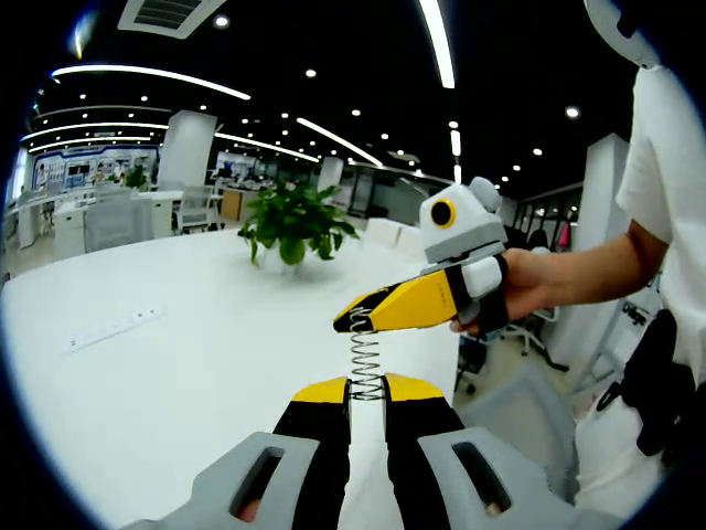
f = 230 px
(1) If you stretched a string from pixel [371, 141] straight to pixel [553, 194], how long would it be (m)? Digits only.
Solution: 4.572
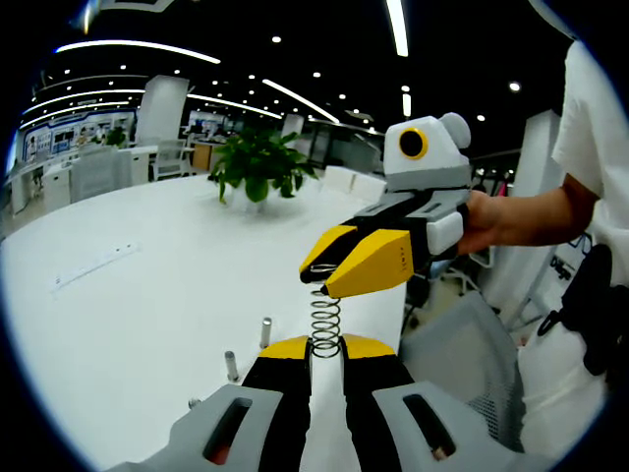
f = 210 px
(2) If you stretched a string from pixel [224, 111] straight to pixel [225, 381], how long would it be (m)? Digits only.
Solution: 6.953
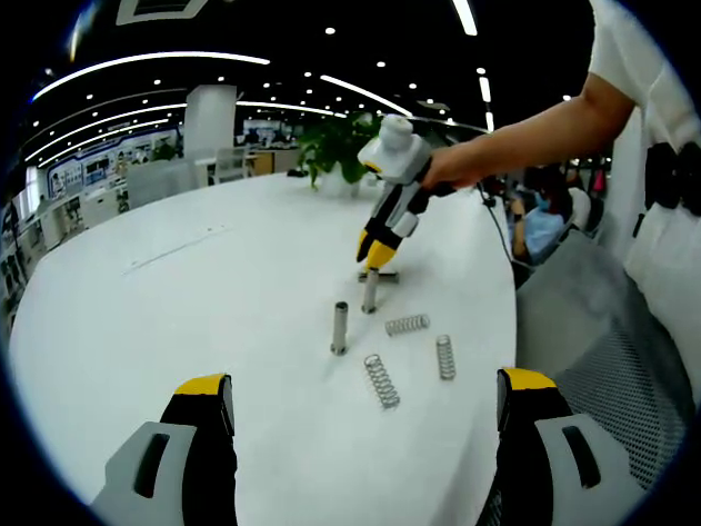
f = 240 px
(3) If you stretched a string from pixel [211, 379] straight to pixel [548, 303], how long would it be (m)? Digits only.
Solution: 0.411
